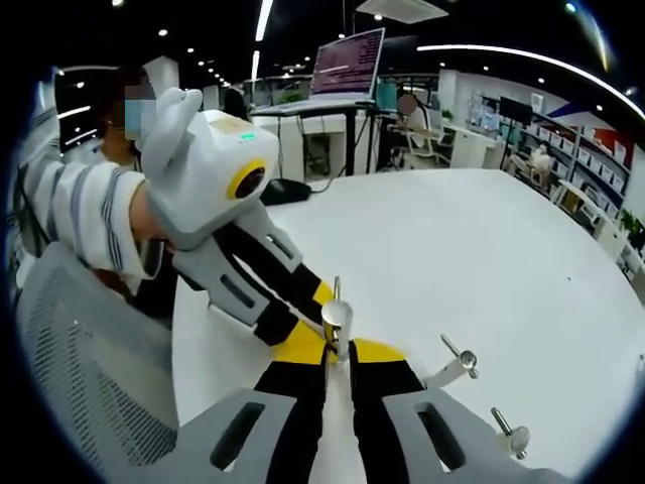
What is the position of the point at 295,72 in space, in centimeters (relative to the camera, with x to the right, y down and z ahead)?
(-85.8, -402.3, 366.2)

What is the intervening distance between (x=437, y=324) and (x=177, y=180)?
0.23 metres

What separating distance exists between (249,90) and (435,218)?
17.202ft

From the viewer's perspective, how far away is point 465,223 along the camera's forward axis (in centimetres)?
33.5

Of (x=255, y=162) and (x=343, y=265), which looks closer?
(x=255, y=162)

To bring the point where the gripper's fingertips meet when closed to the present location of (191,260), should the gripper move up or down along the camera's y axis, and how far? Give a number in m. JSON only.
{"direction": "up", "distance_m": 0.053}

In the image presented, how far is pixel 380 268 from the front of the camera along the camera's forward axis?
24.9 cm

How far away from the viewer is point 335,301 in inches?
5.42

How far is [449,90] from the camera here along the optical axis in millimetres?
3601

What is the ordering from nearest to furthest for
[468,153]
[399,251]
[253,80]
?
[399,251] → [468,153] → [253,80]

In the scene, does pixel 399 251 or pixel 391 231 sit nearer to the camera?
pixel 399 251

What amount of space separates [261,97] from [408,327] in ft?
17.41

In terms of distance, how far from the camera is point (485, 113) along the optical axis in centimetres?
297.3

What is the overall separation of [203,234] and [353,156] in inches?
29.16

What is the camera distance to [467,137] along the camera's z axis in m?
2.42

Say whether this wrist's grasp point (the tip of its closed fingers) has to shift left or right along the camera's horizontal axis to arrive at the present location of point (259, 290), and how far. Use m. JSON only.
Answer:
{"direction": "left", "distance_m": 0.051}

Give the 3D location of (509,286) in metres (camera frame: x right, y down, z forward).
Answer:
(0.242, 0.055, 0.215)

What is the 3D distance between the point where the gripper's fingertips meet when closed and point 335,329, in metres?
0.01

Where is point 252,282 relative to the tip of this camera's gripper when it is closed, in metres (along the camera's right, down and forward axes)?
(-0.056, -0.038, 0.005)

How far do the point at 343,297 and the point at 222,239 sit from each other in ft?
0.43

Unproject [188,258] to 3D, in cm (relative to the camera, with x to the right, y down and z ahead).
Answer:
(-8.4, 0.7, 10.4)

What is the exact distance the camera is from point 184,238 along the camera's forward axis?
0.09 metres

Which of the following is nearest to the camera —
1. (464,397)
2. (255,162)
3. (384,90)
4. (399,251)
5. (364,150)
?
(255,162)

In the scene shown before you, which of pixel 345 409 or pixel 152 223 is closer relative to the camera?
pixel 152 223

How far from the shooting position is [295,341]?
125mm

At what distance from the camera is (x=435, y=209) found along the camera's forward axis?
36.8 centimetres

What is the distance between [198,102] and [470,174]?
744mm
